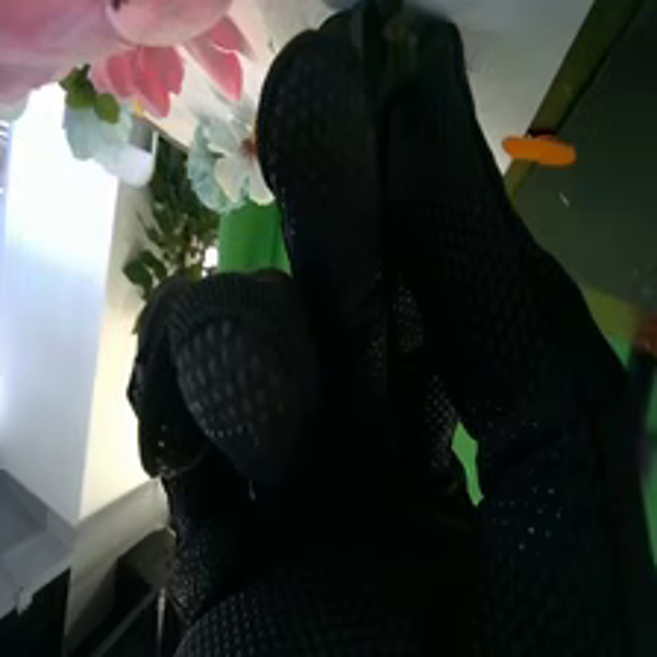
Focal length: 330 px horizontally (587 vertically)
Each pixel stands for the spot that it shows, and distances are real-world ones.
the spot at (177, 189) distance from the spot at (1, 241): 149 cm.
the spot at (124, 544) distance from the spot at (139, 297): 143 cm.
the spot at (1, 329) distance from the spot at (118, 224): 119 cm.
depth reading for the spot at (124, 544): 326 cm.
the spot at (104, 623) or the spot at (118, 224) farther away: The spot at (104, 623).
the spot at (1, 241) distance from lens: 278 cm.
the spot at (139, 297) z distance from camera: 298 cm.
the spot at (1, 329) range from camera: 281 cm.
